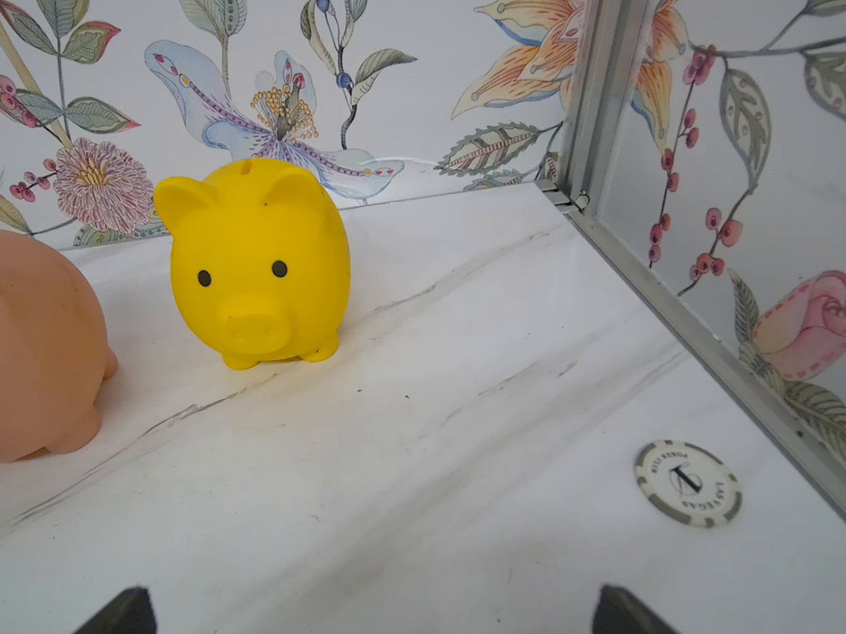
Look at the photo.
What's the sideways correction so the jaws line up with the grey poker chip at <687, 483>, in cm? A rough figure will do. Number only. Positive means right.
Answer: 14
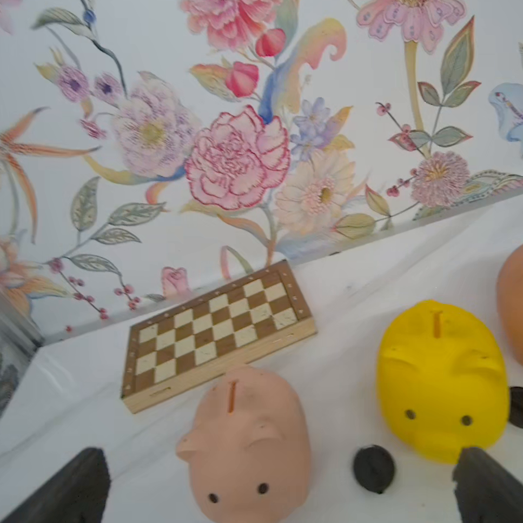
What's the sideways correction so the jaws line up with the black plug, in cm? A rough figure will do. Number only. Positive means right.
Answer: 8
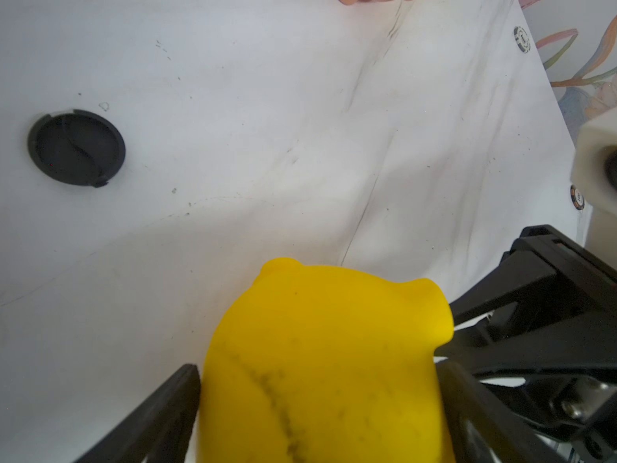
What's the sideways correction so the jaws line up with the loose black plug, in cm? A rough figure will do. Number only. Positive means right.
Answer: -12
